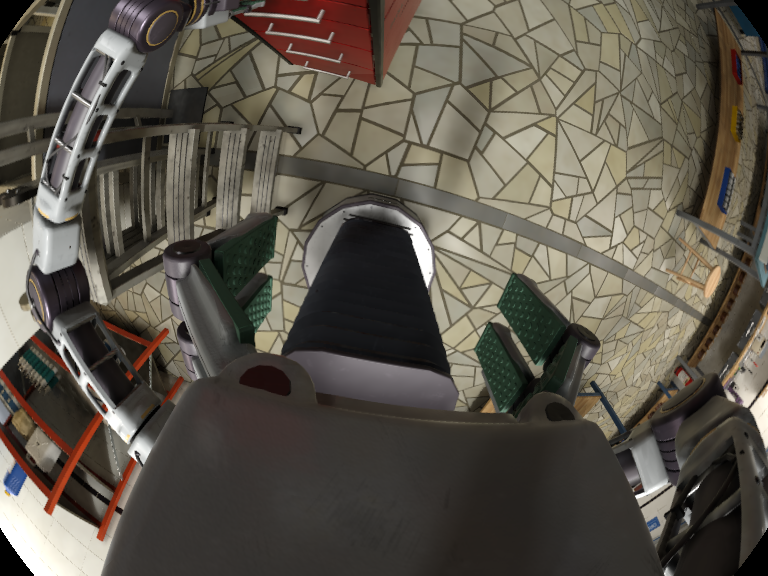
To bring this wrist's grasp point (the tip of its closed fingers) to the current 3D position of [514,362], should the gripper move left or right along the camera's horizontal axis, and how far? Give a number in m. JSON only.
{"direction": "right", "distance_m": 0.056}

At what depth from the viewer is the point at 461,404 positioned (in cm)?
203.1

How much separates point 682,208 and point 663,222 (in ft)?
1.096

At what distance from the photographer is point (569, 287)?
1.521 metres

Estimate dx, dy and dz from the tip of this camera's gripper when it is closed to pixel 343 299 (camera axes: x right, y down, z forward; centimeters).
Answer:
(-8.1, 2.1, 39.5)

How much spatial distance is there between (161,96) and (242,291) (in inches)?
68.43

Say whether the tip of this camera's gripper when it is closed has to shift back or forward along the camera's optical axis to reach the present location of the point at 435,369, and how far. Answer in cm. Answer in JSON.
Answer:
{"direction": "forward", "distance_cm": 26.7}

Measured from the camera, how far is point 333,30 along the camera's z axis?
455mm

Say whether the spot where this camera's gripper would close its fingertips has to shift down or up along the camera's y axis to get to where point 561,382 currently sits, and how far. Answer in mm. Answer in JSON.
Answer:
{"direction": "down", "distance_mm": 22}

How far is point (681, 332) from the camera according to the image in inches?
72.16

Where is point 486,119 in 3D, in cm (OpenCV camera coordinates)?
(49.4, -81.2, 107.9)

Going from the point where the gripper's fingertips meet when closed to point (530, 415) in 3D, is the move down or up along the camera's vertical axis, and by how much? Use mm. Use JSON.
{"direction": "down", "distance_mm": 23}

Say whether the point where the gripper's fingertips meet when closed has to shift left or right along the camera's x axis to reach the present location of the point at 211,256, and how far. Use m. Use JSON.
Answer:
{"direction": "left", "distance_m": 0.054}

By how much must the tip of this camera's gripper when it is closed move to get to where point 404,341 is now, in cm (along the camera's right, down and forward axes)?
(3.1, 8.6, 31.3)

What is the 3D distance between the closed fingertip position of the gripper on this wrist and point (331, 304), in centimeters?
37.6

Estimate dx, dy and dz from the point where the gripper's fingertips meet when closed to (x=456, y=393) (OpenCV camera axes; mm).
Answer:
(117, 171, 285)

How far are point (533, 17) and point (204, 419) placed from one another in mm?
1792

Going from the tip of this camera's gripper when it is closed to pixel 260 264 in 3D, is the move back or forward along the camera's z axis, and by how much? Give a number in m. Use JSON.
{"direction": "back", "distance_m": 0.026}

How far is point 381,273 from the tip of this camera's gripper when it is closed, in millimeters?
523

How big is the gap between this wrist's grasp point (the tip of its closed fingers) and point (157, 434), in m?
0.388
